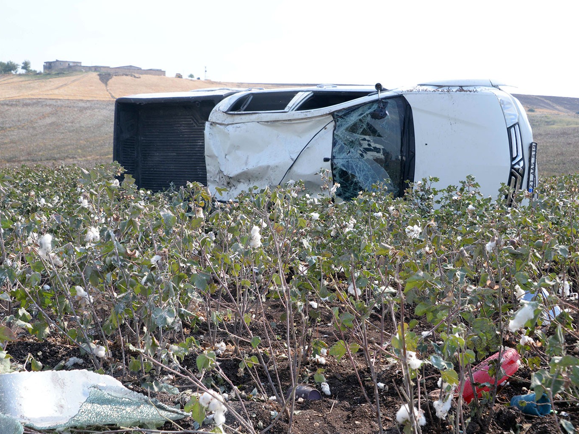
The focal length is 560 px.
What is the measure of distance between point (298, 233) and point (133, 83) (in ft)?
213

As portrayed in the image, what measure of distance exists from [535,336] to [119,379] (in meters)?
2.25

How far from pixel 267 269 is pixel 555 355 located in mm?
1940

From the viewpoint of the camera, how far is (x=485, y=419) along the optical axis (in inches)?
98.6

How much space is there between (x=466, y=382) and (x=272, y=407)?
3.19 feet

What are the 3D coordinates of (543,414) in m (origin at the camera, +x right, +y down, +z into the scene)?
(1.17, 0.91, 2.60)

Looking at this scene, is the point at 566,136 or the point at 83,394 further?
the point at 566,136

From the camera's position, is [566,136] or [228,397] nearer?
[228,397]

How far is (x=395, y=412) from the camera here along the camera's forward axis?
2743 mm

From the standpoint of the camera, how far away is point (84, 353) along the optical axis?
341cm

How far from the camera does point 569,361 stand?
1.54 m

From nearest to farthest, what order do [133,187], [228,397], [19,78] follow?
[228,397] < [133,187] < [19,78]

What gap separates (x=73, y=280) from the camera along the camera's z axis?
10.7ft

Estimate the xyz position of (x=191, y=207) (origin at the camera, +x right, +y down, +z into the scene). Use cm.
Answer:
(-72, -7, 405)

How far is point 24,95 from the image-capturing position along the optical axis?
58959 mm

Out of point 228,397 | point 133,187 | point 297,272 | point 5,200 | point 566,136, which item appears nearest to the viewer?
point 228,397

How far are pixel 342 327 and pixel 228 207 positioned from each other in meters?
1.42

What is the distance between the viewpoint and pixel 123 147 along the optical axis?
922 centimetres

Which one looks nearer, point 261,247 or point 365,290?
point 261,247

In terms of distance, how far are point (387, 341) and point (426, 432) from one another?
0.89 m

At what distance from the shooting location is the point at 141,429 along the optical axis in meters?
1.99

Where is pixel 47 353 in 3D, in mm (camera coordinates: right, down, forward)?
(-1550, 877, 3480)

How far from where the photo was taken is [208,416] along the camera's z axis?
8.61 ft
